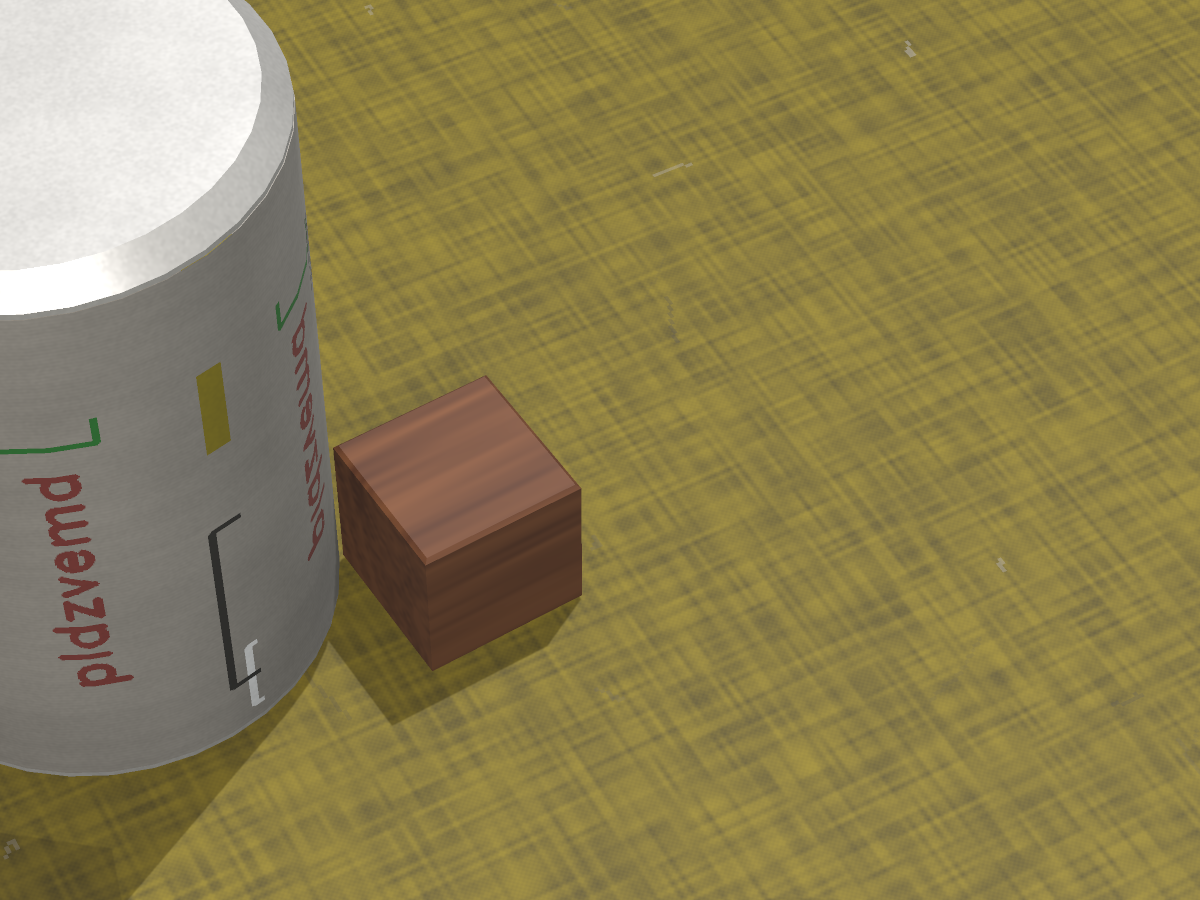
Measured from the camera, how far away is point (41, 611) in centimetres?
46.3

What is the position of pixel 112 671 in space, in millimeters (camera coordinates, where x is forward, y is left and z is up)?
(475, 71, -32)

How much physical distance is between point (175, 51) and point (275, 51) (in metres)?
0.01

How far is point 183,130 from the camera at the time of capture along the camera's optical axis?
433mm

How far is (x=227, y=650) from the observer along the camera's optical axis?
1.586 feet

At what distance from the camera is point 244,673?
19.31 inches

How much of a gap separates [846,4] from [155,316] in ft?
0.74

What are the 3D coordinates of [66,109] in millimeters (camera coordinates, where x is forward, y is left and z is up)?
(436, 71, 45)

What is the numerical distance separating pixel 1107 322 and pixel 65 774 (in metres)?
0.19

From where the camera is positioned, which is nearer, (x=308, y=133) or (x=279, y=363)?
(x=279, y=363)

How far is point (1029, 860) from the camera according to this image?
0.49m

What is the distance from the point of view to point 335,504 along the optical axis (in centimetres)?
53.4

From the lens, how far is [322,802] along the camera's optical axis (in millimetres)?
496

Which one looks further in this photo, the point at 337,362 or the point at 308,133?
the point at 308,133

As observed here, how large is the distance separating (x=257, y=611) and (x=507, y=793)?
0.158ft

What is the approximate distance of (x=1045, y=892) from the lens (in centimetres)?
48.5

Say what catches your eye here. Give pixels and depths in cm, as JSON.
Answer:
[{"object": "cube", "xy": [459, 521], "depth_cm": 49.6}]

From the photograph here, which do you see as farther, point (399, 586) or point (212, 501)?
point (399, 586)
